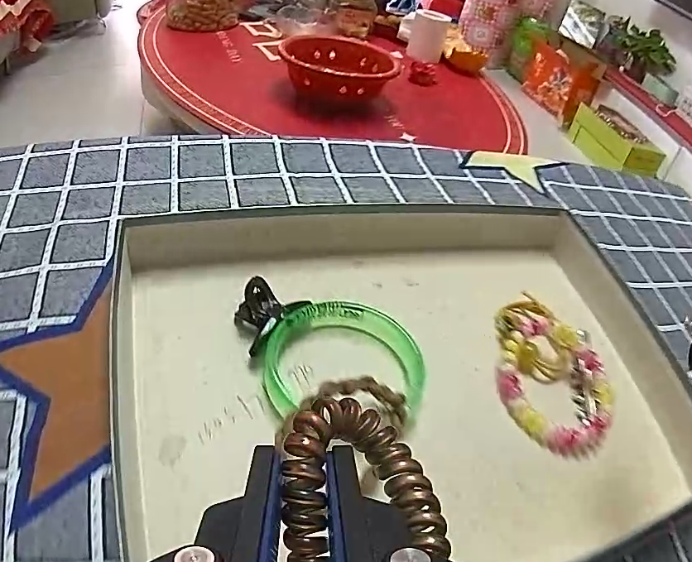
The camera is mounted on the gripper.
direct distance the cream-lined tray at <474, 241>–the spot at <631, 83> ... 2207 mm.
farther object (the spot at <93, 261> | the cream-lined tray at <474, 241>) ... The cream-lined tray at <474, 241>.
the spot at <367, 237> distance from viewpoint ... 303 mm.
